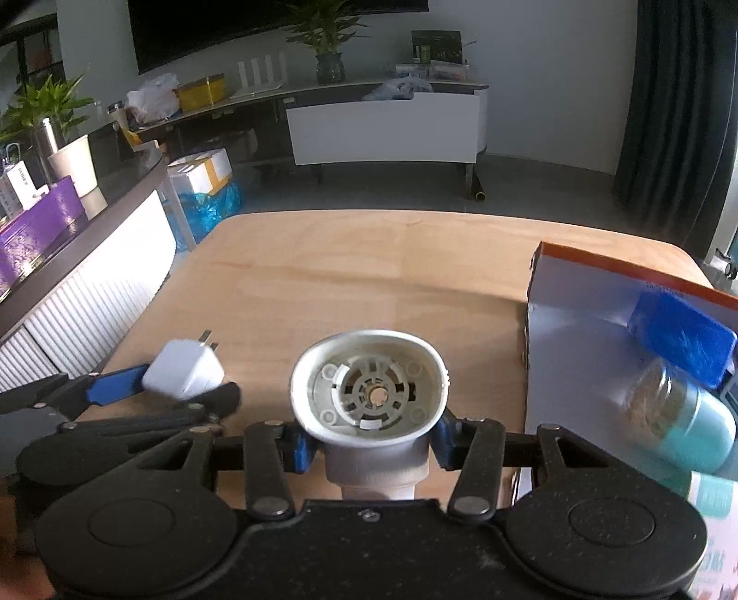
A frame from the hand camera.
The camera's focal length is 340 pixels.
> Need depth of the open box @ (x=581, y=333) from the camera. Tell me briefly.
The distance between the lens and the open box @ (x=581, y=333) is 20.5 cm.
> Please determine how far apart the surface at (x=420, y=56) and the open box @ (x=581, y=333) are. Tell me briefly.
The straight-line distance between the surface at (x=420, y=56) and the open box @ (x=581, y=333) is 131.2 cm.
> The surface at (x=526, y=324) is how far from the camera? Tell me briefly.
Seen from the camera, the surface at (x=526, y=324) lies at a depth of 22.0 cm.
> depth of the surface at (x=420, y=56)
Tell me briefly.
The depth of the surface at (x=420, y=56) is 101.2 cm.
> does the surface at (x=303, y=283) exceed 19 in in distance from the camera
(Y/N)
N
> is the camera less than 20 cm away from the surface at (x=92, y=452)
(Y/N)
Y
